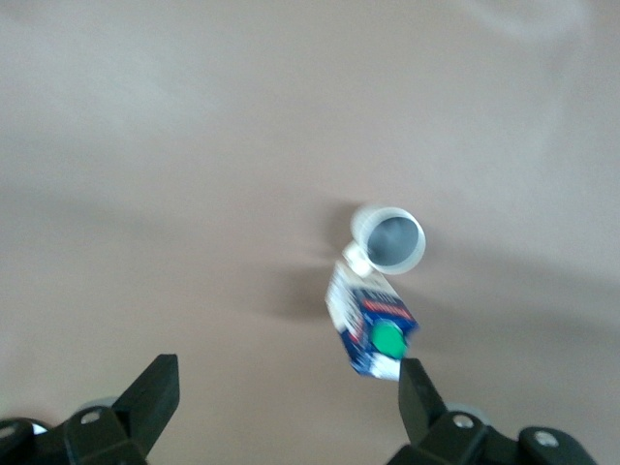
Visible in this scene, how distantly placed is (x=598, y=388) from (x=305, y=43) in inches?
30.66

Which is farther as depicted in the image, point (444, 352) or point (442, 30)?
point (444, 352)

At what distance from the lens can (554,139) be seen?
1.896 ft

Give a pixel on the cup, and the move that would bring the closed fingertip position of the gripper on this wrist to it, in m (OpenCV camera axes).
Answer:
(387,239), offset (0.128, -0.057, 0.424)

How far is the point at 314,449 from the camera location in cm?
66.5

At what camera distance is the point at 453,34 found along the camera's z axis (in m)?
0.537

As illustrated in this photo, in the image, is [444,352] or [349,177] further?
[444,352]

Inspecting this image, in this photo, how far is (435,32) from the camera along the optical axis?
0.535 metres

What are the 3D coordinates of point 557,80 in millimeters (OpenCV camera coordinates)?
(368, -235, 560)

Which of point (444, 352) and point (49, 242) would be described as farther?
point (444, 352)

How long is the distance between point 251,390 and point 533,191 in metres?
0.565

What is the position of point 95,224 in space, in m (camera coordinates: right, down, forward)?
(-0.328, -0.019, 0.562)

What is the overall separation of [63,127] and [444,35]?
56.2cm

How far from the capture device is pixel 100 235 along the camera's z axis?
56.7cm

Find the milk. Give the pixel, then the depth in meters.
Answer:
[373,329], 0.407 meters

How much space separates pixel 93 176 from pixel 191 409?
1.340ft

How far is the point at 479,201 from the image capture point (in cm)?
59.0

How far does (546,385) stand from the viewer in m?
0.668

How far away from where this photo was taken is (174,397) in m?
0.153
